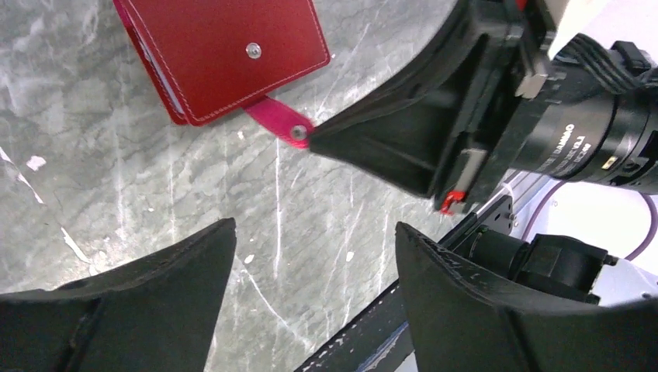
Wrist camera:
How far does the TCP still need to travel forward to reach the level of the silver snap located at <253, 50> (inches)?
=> 4.2 inches
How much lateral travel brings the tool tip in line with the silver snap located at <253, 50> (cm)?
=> Left: 3.9 centimeters
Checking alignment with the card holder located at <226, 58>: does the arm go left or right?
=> Left
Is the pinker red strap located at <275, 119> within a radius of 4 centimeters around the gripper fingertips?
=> Nope
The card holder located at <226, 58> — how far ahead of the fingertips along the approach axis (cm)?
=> 9.6 centimeters
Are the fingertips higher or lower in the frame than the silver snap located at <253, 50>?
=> Lower
